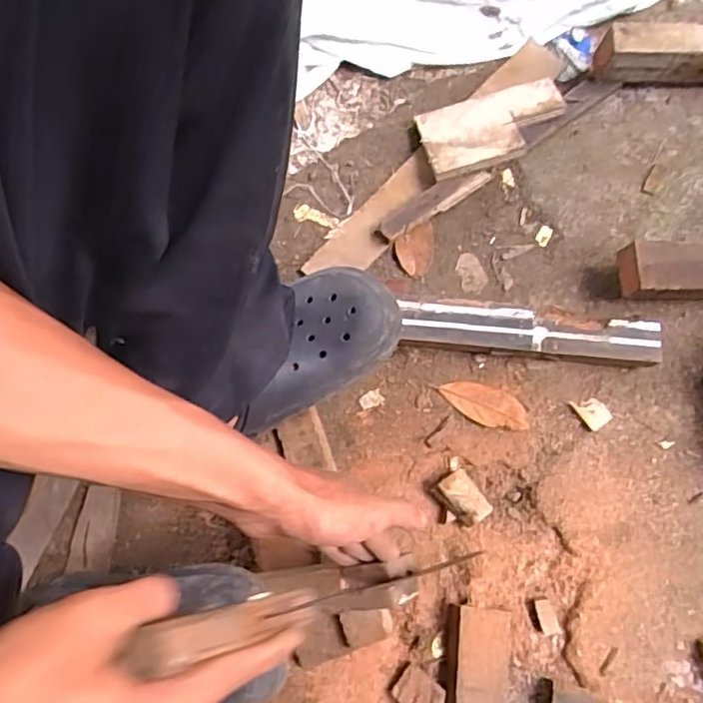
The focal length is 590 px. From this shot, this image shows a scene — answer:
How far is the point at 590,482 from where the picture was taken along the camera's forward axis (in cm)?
64.7

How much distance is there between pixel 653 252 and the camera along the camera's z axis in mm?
644

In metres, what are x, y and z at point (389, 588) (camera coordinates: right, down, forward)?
(0.029, 0.179, 0.447)

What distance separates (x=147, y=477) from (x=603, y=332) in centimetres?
52.2

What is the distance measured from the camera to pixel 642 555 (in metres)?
0.631

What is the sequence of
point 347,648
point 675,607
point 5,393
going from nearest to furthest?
1. point 5,393
2. point 347,648
3. point 675,607

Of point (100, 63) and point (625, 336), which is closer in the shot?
point (100, 63)

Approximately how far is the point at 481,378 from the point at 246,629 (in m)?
0.468

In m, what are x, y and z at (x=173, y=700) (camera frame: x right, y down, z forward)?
(-0.074, 0.144, 0.245)

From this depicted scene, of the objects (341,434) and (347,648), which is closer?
(347,648)

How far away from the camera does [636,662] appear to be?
1.978ft

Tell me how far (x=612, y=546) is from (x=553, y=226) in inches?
14.83

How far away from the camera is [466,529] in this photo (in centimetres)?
65.7

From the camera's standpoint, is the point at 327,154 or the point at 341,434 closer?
the point at 341,434

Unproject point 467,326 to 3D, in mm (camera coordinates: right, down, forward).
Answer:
(131, -29, 669)

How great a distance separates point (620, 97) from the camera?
76.7cm

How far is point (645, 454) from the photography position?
65.7cm

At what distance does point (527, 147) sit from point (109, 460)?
0.609 meters

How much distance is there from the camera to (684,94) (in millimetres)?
765

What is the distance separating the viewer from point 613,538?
635mm

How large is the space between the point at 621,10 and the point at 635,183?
0.799ft

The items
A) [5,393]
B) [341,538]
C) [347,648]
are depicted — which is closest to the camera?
[5,393]

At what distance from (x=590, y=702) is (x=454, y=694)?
133 millimetres
